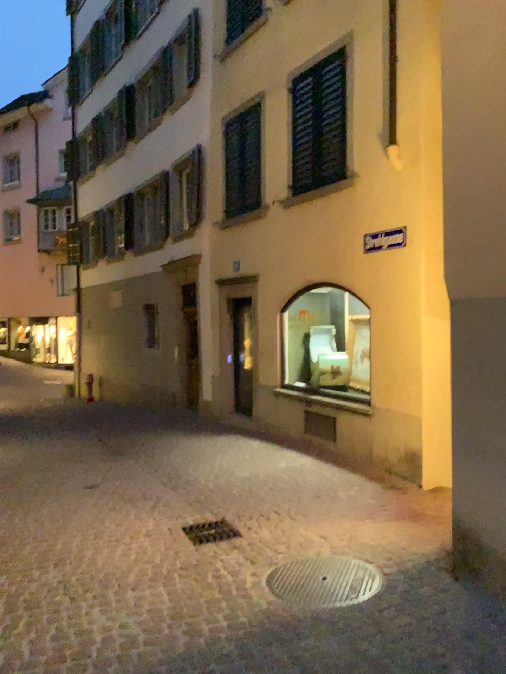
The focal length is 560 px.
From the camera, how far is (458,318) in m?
3.34

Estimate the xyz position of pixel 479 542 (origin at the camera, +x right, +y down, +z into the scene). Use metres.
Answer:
(1.26, 1.18, 3.09)

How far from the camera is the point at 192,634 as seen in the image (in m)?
2.87

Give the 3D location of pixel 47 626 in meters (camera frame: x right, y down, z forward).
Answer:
(-1.09, 1.58, 2.96)

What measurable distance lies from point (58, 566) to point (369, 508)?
2568mm

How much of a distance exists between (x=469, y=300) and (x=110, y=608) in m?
2.73

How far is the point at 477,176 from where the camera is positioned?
315 centimetres

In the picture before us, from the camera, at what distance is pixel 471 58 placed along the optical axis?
308cm

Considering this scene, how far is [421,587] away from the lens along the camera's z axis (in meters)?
3.29

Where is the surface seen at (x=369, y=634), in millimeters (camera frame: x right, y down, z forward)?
(589, 1536, 2809)

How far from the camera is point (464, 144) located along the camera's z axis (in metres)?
3.19

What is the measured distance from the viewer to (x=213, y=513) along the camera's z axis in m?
4.95

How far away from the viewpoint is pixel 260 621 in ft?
9.83

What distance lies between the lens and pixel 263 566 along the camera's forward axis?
12.3 feet
